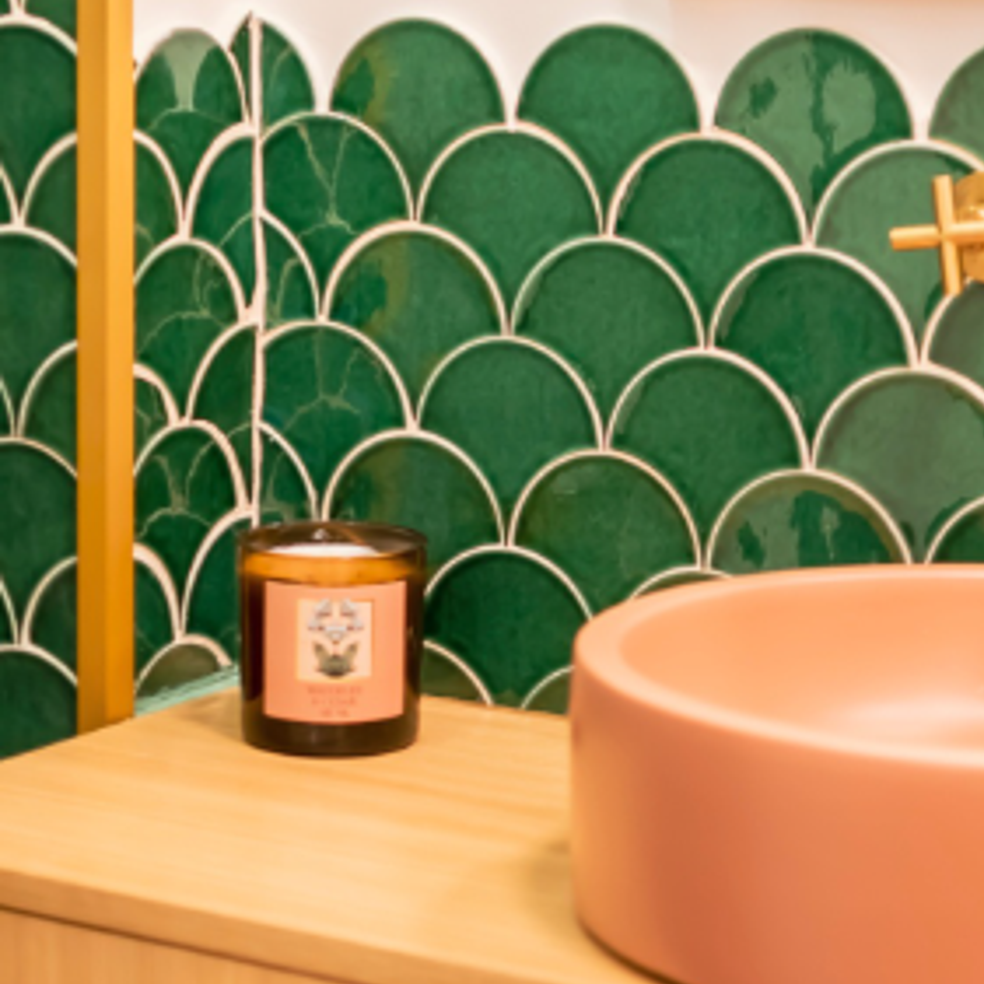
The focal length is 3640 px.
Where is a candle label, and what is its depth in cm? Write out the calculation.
Location: (334, 653)
Edges: (267, 649), (404, 656)
Size in pixels = √((404 − 267)² + (656 − 649)²) = 137 px
Real size ≈ 5.9 cm
Depth = focal length × real size / size in pixels = 3640 × 5.9 / 137 = 156.8 cm
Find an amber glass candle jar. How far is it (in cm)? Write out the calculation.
Location: (330, 639)
Edges: (327, 758), (334, 527)
Size in pixels = √((334 − 327)² + (758 − 527)²) = 231 px
Real size ≈ 10.0 cm
Depth = focal length × real size / size in pixels = 3640 × 10.0 / 231 = 157.6 cm
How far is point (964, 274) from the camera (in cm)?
154.7
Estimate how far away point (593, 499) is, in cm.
165.3
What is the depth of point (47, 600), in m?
1.64
